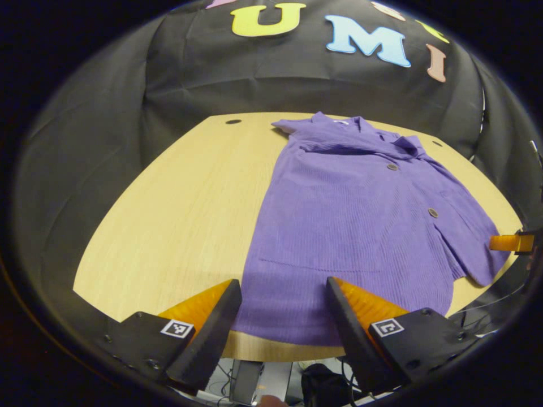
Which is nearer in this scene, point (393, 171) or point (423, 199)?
point (423, 199)

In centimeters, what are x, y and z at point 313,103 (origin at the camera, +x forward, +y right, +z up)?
(69.4, 18.1, 52.4)

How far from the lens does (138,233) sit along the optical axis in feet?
0.761

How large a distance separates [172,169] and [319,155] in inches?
13.21

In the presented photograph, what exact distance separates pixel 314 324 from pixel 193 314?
11.1cm

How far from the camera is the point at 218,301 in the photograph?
0.107 meters

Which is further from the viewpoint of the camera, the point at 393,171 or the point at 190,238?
the point at 393,171

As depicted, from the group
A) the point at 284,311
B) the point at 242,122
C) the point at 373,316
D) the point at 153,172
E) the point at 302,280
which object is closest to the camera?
the point at 373,316

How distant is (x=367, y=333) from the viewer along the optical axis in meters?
0.062

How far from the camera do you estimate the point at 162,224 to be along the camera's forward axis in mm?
245

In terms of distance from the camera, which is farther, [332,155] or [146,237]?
[332,155]

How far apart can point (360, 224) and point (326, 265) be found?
0.280 ft

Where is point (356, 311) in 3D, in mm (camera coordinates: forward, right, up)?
(87, 53, -79)

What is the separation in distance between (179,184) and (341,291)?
0.335m

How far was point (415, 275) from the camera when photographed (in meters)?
0.151

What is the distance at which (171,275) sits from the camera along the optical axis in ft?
0.595

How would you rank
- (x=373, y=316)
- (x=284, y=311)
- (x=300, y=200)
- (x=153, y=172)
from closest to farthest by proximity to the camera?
1. (x=373, y=316)
2. (x=284, y=311)
3. (x=300, y=200)
4. (x=153, y=172)

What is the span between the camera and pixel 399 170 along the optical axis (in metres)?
0.317

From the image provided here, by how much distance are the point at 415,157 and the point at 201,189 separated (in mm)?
517

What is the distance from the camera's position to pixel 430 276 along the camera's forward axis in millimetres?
144

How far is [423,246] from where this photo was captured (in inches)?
7.06

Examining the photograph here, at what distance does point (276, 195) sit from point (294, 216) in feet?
0.173

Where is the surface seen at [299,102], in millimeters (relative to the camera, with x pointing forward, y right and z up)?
(701, 119, 529)
